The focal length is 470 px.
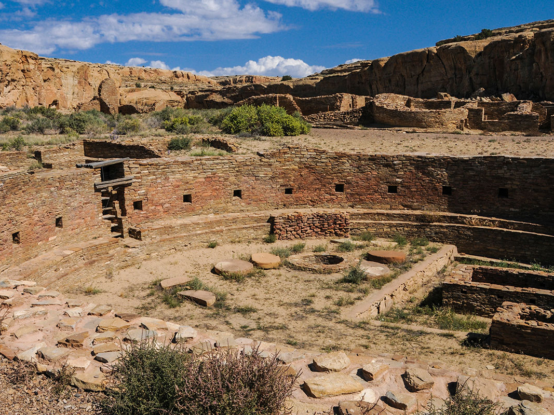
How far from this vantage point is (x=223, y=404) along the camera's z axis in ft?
14.4

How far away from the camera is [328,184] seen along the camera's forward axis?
16.0m

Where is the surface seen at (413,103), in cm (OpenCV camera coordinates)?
(742, -568, 2584)

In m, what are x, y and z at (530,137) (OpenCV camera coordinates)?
(10.15, -2.81, 18.91)

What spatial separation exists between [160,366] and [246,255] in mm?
8769

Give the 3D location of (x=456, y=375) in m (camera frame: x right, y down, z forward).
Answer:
(2.22, 2.08, 5.86)

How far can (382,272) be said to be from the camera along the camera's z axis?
1215 cm

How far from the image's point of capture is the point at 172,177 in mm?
14281

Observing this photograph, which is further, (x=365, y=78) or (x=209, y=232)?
(x=365, y=78)

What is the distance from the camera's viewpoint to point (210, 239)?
14406 mm

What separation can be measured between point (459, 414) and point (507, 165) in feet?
37.6

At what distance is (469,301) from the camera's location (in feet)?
34.5

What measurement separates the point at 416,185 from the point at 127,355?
12.2 meters

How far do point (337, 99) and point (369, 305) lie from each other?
18088 mm

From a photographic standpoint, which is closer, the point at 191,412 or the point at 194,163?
the point at 191,412

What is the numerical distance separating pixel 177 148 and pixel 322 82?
1068 inches

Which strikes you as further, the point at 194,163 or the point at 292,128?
the point at 292,128

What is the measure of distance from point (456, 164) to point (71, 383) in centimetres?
1296

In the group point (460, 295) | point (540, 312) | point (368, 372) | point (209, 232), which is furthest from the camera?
point (209, 232)

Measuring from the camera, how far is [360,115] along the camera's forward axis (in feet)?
80.5

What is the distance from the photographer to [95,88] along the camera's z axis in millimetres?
43933

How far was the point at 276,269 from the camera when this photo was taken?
1270 cm

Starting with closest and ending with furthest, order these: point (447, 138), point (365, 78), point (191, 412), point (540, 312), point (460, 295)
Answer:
point (191, 412), point (540, 312), point (460, 295), point (447, 138), point (365, 78)
